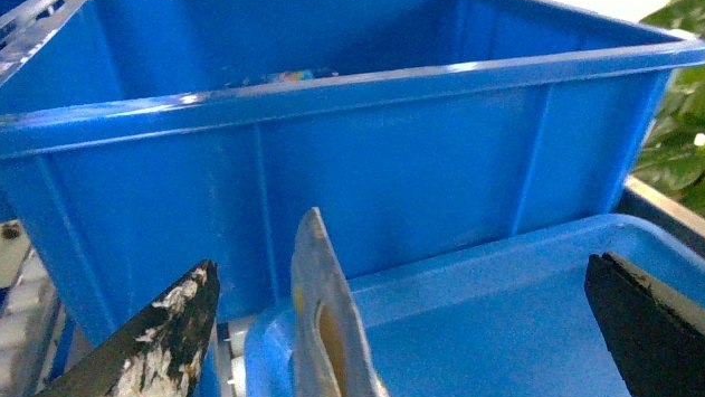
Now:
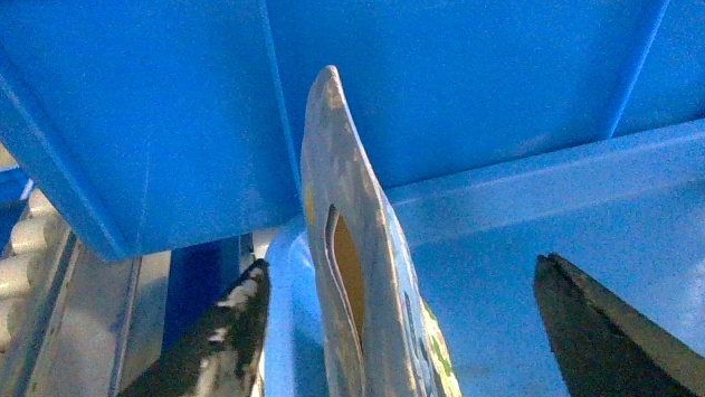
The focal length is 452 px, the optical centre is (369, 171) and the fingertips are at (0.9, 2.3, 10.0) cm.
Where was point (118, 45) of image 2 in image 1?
[148, 184]
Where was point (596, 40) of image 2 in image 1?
[494, 169]
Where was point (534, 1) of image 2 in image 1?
[449, 147]
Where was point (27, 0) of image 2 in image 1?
[90, 155]
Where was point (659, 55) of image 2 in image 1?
[542, 175]
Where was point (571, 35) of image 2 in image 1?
[477, 167]
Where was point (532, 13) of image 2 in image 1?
[449, 154]
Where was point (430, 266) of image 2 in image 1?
[381, 343]
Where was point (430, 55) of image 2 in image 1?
[378, 185]
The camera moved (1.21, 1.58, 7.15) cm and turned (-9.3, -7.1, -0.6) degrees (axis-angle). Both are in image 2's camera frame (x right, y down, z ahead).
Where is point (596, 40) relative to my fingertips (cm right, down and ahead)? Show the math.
Same point in image 1: (494, 169)
Lens distortion: small
With the camera's turn undone = (494, 169) rotated by (9.3, 7.1, 0.6) degrees = (560, 95)
Parallax in y = 95 - 40 = 55 px
Pixels from centre = 95 - 171 = -76 px
Depth = (focal length * move down - pixels from centre * move ahead) / parallax = (452 * 1.58 - (-76) * 7.15) / 55 = (714.16 - (-543.4)) / 55 = 1257.56 / 55 = 22.9 cm
Right of the camera = (x - centre x) * depth / focal length = (596 - 369) * 22.9 / 452 = 11.5 cm
Down from the camera = (y - centre y) * depth / focal length = (40 - 171) * 22.9 / 452 = -6.6 cm
From the fingertips = (right, down, depth) - fingertips = (11.5, -6.6, 22.9) - (0.9, 2.3, 10.0) = (10.6, -8.9, 12.9) cm
If I closed now, would that point be between the fingertips? no
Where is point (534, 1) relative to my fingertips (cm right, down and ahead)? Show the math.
Same point in image 1: (449, 147)
Lens distortion: small
With the camera's turn undone = (449, 147) rotated by (9.3, 7.1, 0.6) degrees = (512, 71)
Parallax in y = 71 - 1 = 70 px
Pixels from centre = 71 - 171 = -100 px
Depth = (focal length * move down - pixels from centre * move ahead) / parallax = (452 * 1.58 - (-100) * 7.15) / 70 = (714.16 - (-715)) / 70 = 1429.16 / 70 = 20.4 cm
Right of the camera = (x - centre x) * depth / focal length = (534 - 369) * 20.4 / 452 = 7.4 cm
Down from the camera = (y - centre y) * depth / focal length = (1 - 171) * 20.4 / 452 = -7.7 cm
From the fingertips = (right, down, depth) - fingertips = (7.4, -7.7, 20.4) - (0.9, 2.3, 10.0) = (6.5, -10.0, 10.4) cm
If I closed now, would that point be between the fingertips? no
